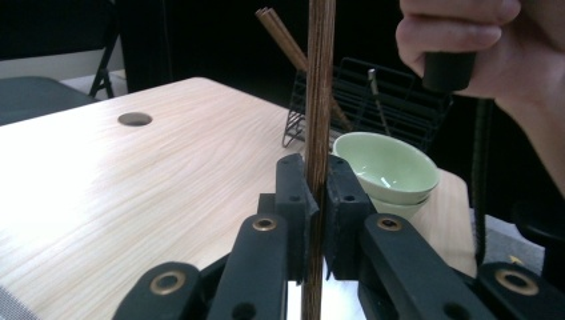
I need to know: is the spot at 275,302 over 10 centimeters from the camera?

no

depth from camera for the spot at 55,206

approximately 28.9 centimeters

How big is the depth gap between the spot at 155,116 and the spot at 69,298?

approximately 26.0 centimeters

